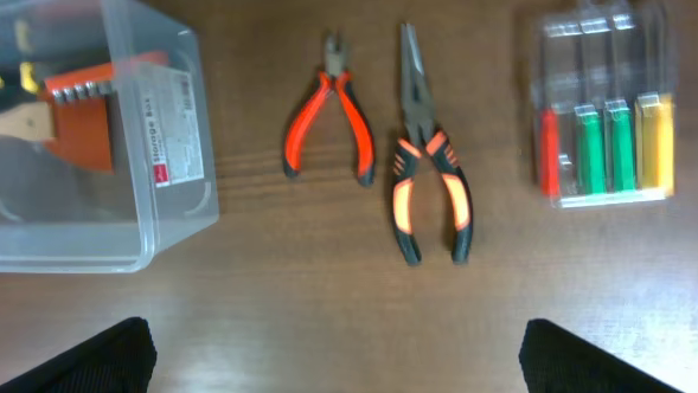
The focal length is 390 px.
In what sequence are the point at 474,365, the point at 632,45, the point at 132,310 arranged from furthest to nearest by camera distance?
the point at 132,310 > the point at 474,365 > the point at 632,45

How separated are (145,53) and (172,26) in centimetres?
5.2

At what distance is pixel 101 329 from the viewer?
15.44 inches

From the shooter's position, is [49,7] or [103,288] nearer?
[49,7]

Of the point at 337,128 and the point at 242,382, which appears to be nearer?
the point at 337,128

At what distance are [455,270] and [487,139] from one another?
3.85 inches

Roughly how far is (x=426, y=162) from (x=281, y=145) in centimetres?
11.4

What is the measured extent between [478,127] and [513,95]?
30 mm

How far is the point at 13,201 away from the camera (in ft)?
1.297

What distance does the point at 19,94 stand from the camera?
1.176 ft

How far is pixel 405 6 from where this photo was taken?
267mm

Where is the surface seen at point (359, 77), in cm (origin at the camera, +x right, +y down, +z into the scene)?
(0.8, -8.7, 28.2)

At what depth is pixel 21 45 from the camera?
0.312 m

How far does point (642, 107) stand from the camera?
23.0 cm

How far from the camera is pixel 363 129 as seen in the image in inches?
10.88

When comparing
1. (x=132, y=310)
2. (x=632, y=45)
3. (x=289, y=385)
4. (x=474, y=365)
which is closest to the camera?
(x=632, y=45)

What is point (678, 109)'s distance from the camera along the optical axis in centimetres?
23.8

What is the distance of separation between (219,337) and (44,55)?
310 millimetres

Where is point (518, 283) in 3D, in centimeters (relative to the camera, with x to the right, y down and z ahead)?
(12.1, 6.2, 27.7)

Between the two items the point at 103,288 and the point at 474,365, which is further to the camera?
the point at 103,288

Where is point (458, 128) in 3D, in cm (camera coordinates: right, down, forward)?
(7.6, -4.8, 27.1)

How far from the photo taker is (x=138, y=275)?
36.8cm

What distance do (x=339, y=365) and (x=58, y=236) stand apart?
300 millimetres
